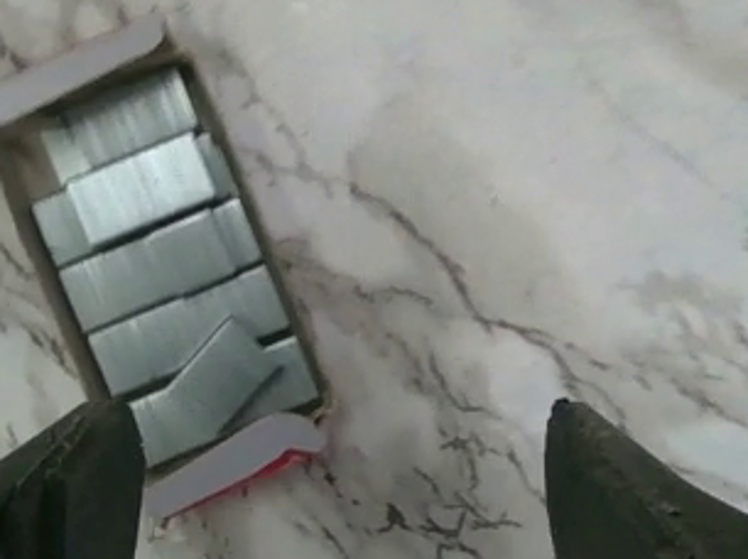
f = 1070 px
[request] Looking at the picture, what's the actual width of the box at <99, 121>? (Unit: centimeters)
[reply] Something like 4.2 centimetres.
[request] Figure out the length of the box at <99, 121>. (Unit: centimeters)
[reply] About 8.0 centimetres, I think.
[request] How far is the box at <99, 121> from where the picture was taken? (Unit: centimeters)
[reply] Roughly 18.4 centimetres from the viewpoint.
